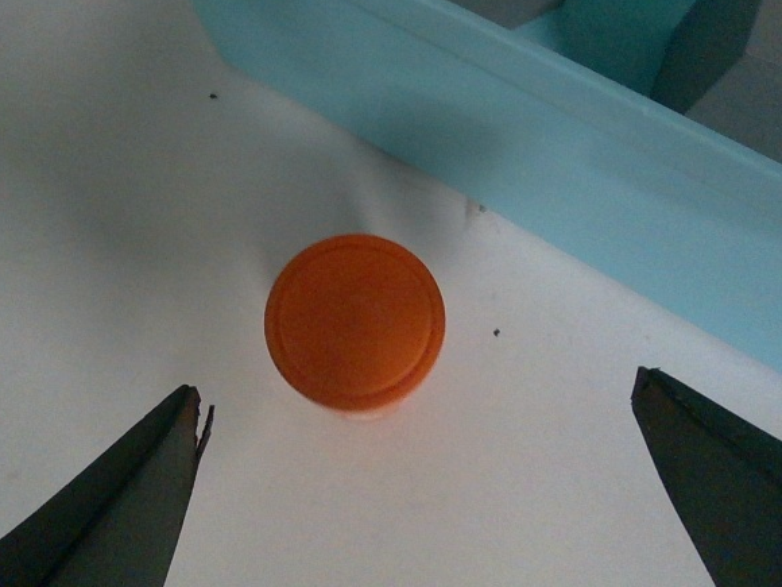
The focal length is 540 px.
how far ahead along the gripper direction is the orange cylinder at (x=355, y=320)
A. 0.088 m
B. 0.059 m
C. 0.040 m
C
